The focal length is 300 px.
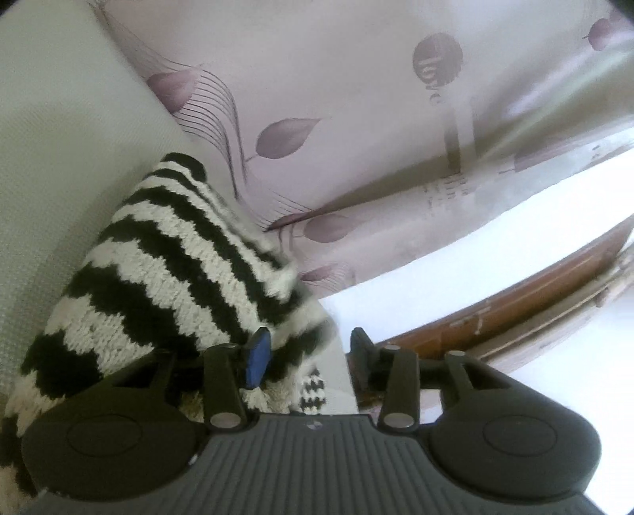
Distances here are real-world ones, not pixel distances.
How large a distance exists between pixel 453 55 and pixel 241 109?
0.272 m

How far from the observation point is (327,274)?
0.574 metres

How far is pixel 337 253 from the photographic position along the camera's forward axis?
0.506 metres

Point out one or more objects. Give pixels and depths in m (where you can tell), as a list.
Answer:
- leaf-patterned bed sheet (356, 99): 0.315 m
- striped knit garment (167, 258)

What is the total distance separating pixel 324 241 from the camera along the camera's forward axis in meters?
0.460

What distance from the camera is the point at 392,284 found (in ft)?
2.236

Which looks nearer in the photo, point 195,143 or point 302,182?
point 195,143

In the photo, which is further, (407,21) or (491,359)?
(491,359)

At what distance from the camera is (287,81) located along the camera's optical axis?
0.282 m

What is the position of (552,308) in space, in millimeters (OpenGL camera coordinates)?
(1184, -217, -1121)

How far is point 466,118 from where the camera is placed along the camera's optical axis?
0.350 m

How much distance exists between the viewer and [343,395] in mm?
543

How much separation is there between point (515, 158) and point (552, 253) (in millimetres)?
656

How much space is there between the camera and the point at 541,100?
0.321 metres

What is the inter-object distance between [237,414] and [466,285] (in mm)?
845

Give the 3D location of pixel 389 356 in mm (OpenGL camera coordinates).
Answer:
(25, -31, -97)

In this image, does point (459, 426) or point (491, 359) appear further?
point (491, 359)

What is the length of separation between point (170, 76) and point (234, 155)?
13.5cm
